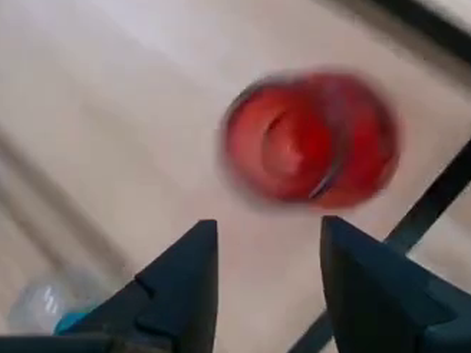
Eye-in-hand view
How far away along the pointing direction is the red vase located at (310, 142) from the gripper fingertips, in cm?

around 5.6 cm

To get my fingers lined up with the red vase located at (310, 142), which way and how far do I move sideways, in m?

right by 0.018 m

